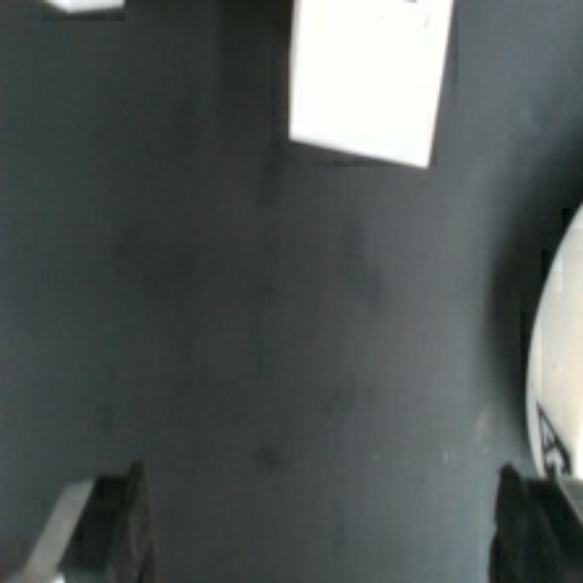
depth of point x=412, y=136 10.3 centimetres
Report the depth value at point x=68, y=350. 14.9 centimetres
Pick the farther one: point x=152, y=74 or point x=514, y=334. point x=514, y=334
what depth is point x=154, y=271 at 14.4 centimetres
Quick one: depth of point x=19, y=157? 13.5 centimetres
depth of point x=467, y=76 13.5 centimetres
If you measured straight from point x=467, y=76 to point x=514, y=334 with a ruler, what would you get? 5.9 centimetres
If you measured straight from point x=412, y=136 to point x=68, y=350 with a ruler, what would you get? 12.5 centimetres
